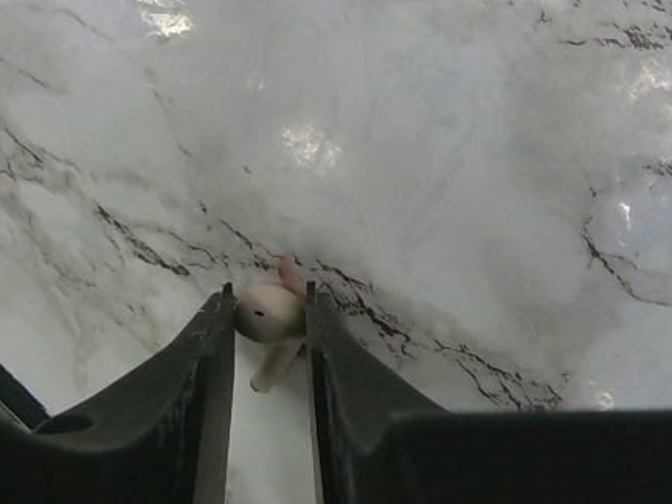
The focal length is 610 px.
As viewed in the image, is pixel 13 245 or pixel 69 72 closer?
pixel 69 72

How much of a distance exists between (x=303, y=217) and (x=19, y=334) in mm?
98

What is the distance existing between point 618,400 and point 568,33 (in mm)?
83

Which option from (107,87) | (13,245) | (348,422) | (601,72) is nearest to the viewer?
(348,422)

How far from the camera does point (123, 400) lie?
3.31 inches

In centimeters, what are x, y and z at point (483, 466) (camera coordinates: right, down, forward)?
(0.8, 1.1, 3.3)

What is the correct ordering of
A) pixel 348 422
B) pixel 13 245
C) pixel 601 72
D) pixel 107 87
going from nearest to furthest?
pixel 348 422 → pixel 601 72 → pixel 107 87 → pixel 13 245

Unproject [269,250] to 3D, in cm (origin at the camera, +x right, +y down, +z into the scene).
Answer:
(-1.7, 0.0, 15.2)

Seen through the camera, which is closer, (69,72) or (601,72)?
(601,72)

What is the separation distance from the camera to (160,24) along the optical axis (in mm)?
139

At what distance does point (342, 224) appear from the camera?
5.73 inches

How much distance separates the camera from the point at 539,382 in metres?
0.15

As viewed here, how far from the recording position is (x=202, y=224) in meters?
0.15

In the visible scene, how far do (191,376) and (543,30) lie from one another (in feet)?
0.31

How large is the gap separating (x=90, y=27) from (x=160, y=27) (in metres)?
0.02

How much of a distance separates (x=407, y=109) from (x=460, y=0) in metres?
0.02

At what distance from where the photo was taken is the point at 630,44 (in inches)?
4.78

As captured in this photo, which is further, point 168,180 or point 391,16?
point 168,180

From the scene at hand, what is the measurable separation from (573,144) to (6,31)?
0.457 feet

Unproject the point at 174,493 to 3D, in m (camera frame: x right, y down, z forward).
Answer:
(-0.020, 0.030, 0.075)

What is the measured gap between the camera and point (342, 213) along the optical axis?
0.14 m

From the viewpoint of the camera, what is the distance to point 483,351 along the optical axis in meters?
0.15

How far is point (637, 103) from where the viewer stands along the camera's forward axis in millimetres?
124
